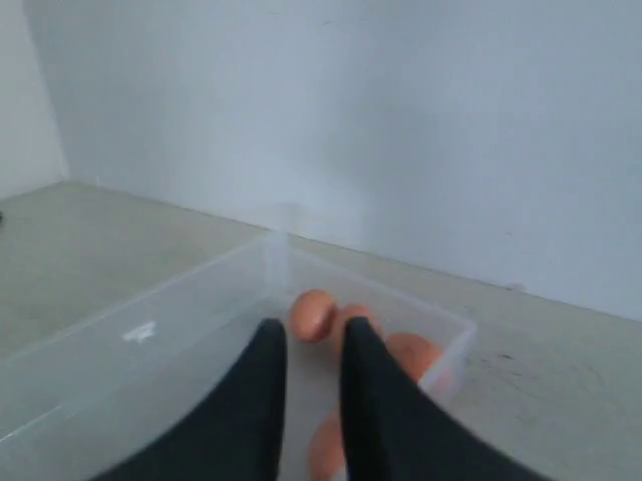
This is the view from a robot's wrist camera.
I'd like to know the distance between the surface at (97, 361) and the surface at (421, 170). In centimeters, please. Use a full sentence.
The Euclidean distance from the surface at (97, 361) to the surface at (421, 170) measures 37.0 centimeters.
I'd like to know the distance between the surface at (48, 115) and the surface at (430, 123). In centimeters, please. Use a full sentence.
The Euclidean distance from the surface at (48, 115) to the surface at (430, 123) measures 72.8 centimeters.
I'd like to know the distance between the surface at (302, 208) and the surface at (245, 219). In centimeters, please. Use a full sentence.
The Euclidean distance from the surface at (302, 208) to the surface at (245, 219) measures 11.3 centimeters.
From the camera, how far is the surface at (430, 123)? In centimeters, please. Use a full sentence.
From where the picture was taken, the surface at (430, 123) is about 52.2 centimeters away.
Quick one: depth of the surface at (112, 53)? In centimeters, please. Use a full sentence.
Measured from the camera, the surface at (112, 53) is 74.1 centimeters away.
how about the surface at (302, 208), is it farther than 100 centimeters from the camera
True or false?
False.
